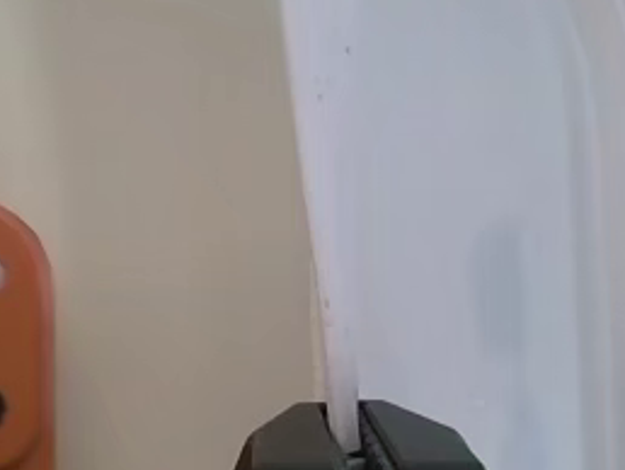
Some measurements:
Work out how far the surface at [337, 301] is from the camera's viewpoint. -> 3.9 inches
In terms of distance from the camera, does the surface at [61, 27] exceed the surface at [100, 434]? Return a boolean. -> true
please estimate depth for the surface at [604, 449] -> 5.8 inches
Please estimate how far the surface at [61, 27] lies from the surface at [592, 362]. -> 4.3 inches
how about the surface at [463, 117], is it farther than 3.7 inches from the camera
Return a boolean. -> true
